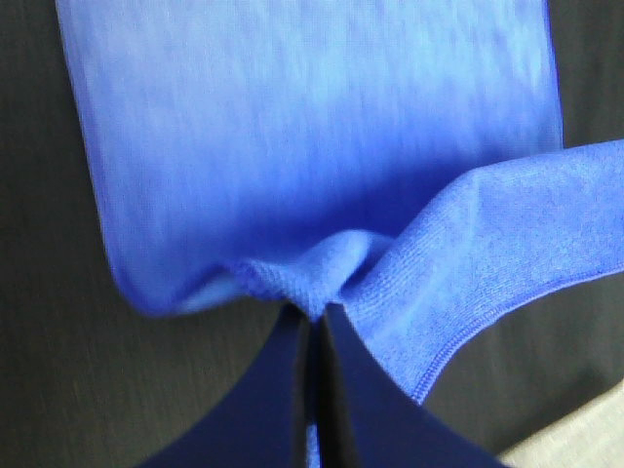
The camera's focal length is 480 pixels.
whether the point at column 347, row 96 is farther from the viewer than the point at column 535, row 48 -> No
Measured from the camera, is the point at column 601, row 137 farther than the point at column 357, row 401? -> Yes
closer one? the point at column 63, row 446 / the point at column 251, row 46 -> The point at column 63, row 446
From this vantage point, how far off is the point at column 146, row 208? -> 0.21 m
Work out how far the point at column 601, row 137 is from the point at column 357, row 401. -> 0.42 m
